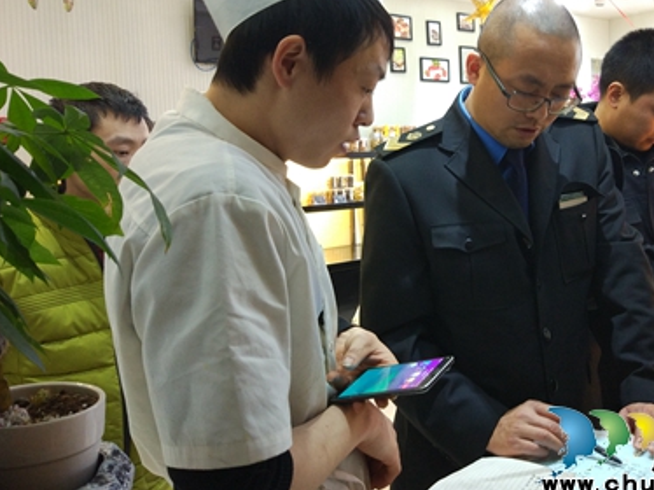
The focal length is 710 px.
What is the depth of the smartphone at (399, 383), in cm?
86.0
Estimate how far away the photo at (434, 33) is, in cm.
570.0
